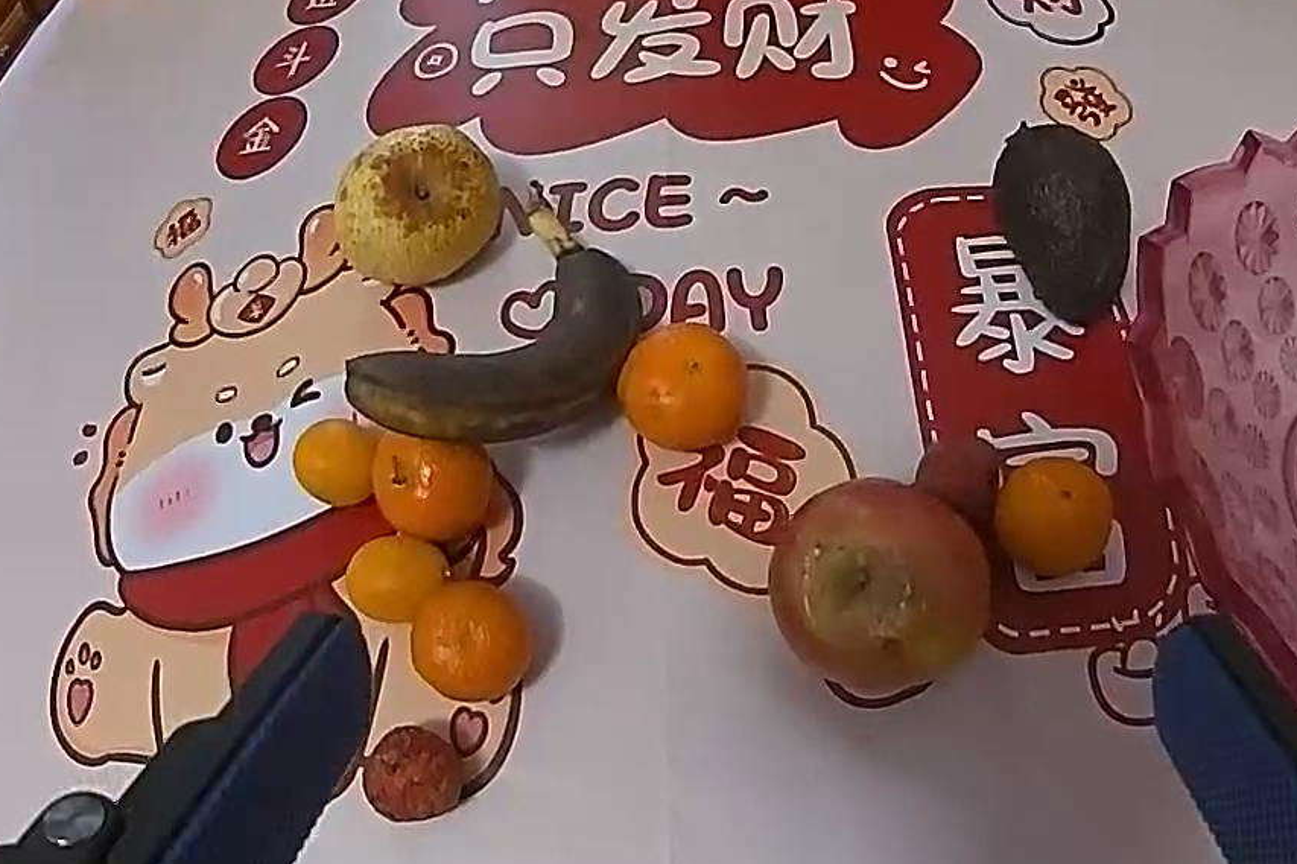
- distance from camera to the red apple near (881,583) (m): 0.259
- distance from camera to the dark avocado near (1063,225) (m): 0.341
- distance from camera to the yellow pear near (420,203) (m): 0.355
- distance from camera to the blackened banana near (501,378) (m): 0.299
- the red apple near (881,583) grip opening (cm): 6.6
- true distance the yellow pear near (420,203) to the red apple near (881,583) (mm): 232
